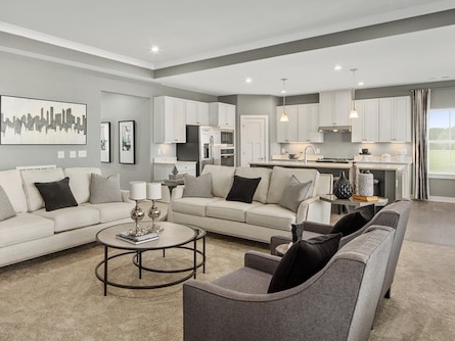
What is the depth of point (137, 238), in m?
3.146
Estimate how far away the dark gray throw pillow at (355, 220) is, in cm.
252.0
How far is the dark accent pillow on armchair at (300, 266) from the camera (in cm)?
162.2
